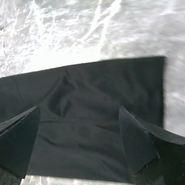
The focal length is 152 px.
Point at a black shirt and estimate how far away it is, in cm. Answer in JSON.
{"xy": [85, 115], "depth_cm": 27.3}
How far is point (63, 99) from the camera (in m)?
0.28
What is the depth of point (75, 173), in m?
0.29
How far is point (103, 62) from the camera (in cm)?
25.4
